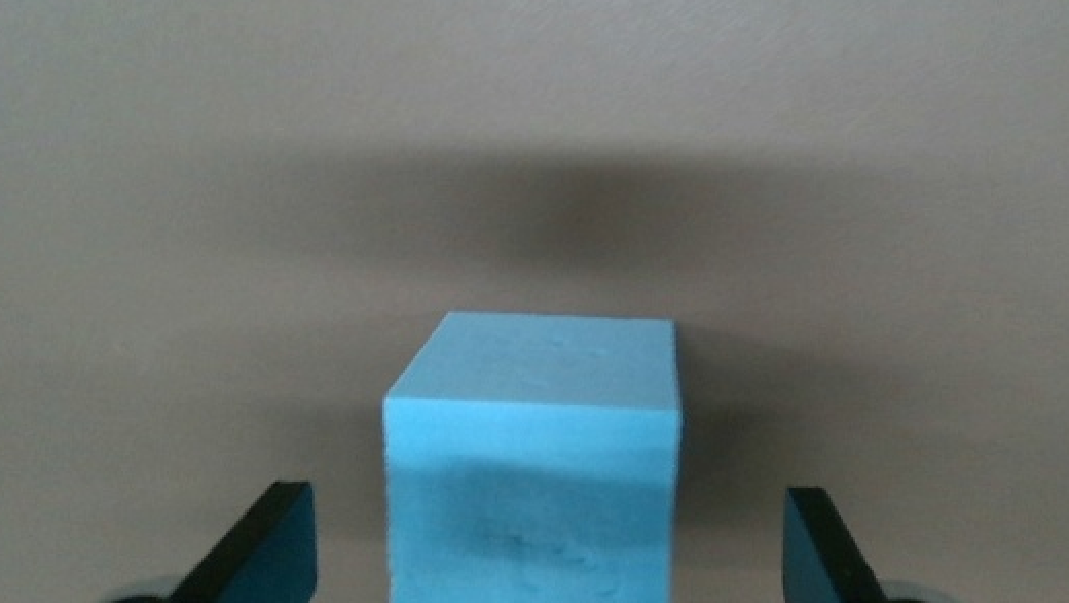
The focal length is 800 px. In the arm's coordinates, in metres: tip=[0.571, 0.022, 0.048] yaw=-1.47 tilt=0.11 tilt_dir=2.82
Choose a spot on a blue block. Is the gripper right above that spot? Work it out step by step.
Blue block: at (537, 511)
Where the gripper would land: (552, 501)
Offset right in the picture: about -0.002 m
Offset up in the picture: about 0.002 m
Picture right, in the arm's axes = (cos(yaw), sin(yaw)) = (cos(-1.47), sin(-1.47)) = (0.101, -0.995)
Picture up, in the arm's axes = (-sin(yaw), cos(yaw)) = (0.995, 0.101)
Move = offset right * picture right + offset up * picture up = -0.002 * (0.101, -0.995) + 0.002 * (0.995, 0.101) = (0.002, 0.002) m
New position = tip + move = (0.571, 0.022) + (0.002, 0.002) = (0.573, 0.024) m
Distance to move = sqrt(0.002^2 + 0.002^2) = 0.003 m
Lined up (within 0.02 m)? 0.003 < 0.02, so yes
